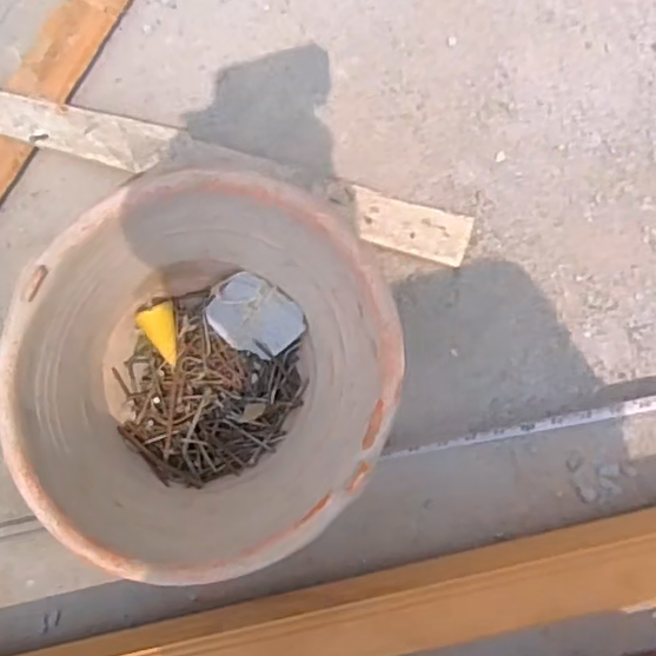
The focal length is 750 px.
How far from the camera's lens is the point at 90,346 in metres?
0.633

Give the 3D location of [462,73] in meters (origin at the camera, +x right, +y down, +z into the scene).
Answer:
(0.110, -0.220, 0.736)

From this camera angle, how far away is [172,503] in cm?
59.9

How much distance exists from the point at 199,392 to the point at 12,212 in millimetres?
244

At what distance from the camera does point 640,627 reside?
0.742 m

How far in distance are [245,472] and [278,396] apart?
77 millimetres

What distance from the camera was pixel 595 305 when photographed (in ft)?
2.453

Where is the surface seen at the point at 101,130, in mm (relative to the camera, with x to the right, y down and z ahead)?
(-200, -170, 652)

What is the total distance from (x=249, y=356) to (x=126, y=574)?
25.5cm

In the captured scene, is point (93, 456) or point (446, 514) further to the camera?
point (446, 514)

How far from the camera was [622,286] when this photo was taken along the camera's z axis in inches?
29.54

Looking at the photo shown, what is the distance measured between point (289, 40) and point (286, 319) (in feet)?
0.850

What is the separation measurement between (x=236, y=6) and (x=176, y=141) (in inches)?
5.48

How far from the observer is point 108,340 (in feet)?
2.200

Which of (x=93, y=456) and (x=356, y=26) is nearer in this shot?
(x=93, y=456)

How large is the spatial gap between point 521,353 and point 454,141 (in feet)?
0.662

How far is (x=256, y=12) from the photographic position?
71.4 centimetres

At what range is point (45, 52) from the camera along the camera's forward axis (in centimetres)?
66.5

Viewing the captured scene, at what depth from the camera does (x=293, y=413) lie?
0.693 metres

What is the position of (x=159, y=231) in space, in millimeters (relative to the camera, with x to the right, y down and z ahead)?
(-129, -71, 560)
